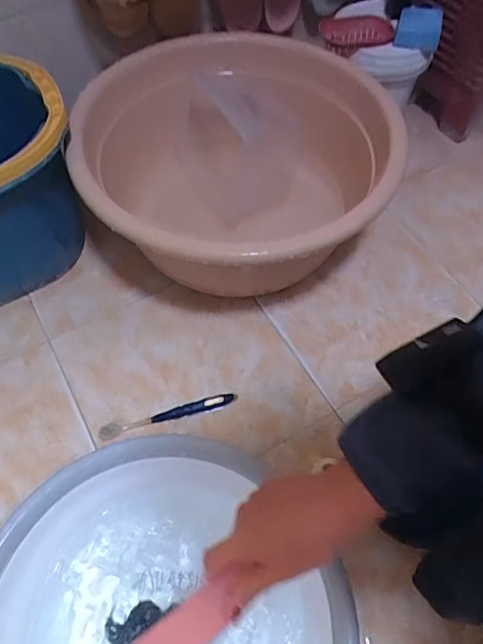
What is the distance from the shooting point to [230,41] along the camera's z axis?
2.451ft

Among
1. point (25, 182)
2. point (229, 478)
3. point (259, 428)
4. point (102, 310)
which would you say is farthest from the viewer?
point (102, 310)

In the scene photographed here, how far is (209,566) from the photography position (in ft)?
1.303

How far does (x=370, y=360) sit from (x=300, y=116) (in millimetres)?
377

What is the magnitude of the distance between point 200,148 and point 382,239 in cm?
34.2

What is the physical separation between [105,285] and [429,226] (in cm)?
56.0

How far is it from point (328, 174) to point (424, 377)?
0.515 meters

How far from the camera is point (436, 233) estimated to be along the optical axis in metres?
0.842

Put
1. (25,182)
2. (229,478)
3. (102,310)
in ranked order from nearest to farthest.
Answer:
(229,478)
(25,182)
(102,310)

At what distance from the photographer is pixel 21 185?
1.855 feet

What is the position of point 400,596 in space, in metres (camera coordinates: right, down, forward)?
(0.180, 0.311, 0.545)

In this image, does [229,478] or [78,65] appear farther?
[78,65]

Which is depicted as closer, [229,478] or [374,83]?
[229,478]

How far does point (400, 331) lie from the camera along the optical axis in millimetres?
732

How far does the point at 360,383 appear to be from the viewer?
0.679 meters

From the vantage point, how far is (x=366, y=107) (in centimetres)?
66.1

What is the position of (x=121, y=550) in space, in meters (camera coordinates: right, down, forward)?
(-0.132, 0.251, 0.529)

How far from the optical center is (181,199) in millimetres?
760

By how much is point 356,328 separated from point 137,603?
1.596 feet

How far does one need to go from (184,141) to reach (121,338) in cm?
36.3

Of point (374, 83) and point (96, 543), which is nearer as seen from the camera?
point (96, 543)

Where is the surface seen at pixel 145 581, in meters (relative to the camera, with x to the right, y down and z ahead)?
(-0.106, 0.285, 0.529)

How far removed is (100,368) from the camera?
67.7 cm
